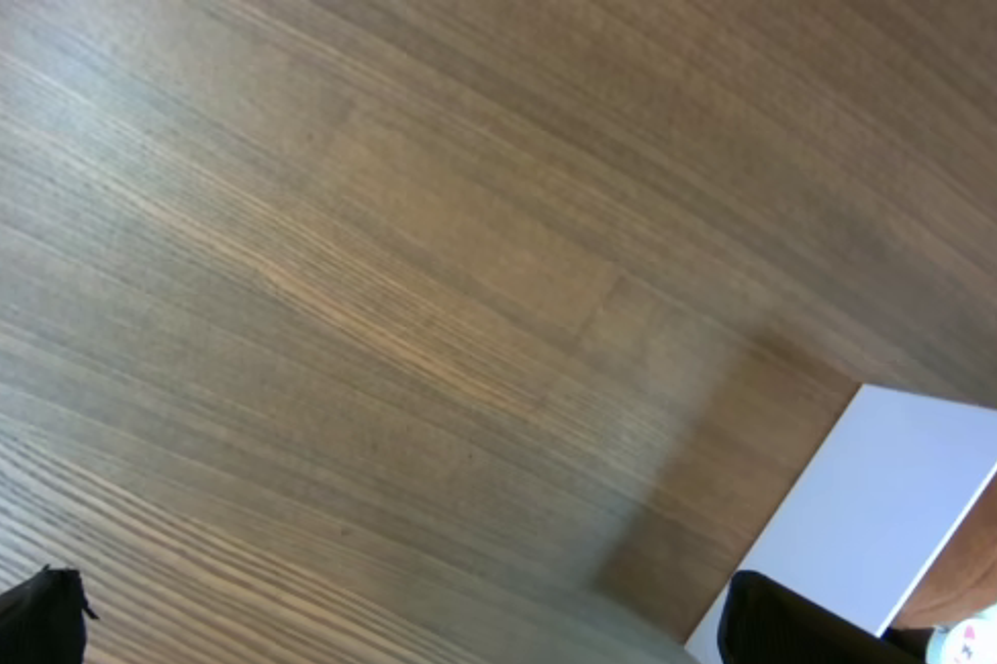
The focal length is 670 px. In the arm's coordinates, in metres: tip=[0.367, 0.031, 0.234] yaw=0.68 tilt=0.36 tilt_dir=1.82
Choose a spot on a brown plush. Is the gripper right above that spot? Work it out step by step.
Brown plush: pixel (985, 560)
Where the gripper would land: (330, 374)
Gap right in the picture ≈ 0.304 m
Gap up in the picture ≈ -0.081 m
Picture right, in the arm's axes = (cos(yaw), sin(yaw)) = (cos(0.68), sin(0.68)) = (0.778, 0.629)
Picture up, in the arm's axes = (-sin(yaw), cos(yaw)) = (-0.629, 0.778)
Move = gap right * picture right + gap up * picture up = 0.304 * (0.778, 0.629) + (-0.081) * (-0.629, 0.778) = (0.287, 0.128) m
Target = tip + move = (0.367, 0.031) + (0.287, 0.128) = (0.654, 0.159) m
Length of the move = sqrt(0.287^2 + 0.128^2) = 0.314 m
Lined up (within 0.02 m)? 0.314 >= 0.02, so no
